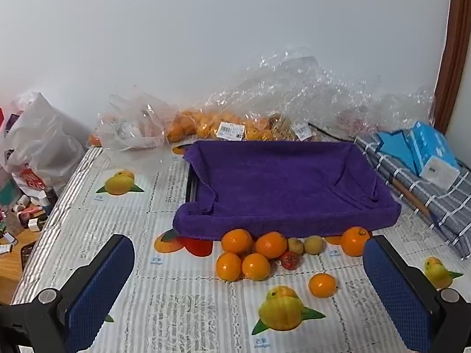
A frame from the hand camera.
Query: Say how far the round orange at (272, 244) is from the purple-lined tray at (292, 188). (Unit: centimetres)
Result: 15.6
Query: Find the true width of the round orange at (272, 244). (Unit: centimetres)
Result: 3.6
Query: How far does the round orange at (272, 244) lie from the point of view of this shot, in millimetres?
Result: 333
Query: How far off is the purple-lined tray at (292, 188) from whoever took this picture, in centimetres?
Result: 47.0
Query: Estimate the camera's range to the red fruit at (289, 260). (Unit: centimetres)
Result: 33.0
